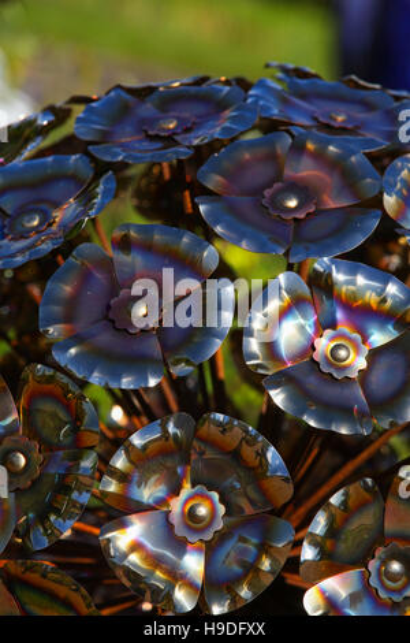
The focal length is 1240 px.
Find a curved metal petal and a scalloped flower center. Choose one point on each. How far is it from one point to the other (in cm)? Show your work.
Curved metal petal: pixel (320, 398), depth ≈ 62.8 cm
Scalloped flower center: pixel (196, 513), depth ≈ 63.2 cm
Gap across the image ≈ 8.6 cm
Depth gap = 63.2 - 62.8 = 0.4 cm
Distance = sqrt(gap across the image^2 + depth gap^2) = sqrt(8.6^2 + 0.4^2) = 8.6 cm
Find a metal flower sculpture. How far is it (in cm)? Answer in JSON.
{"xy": [197, 513], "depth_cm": 63.2}
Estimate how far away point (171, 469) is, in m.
0.641
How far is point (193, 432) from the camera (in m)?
0.645
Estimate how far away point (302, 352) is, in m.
0.645
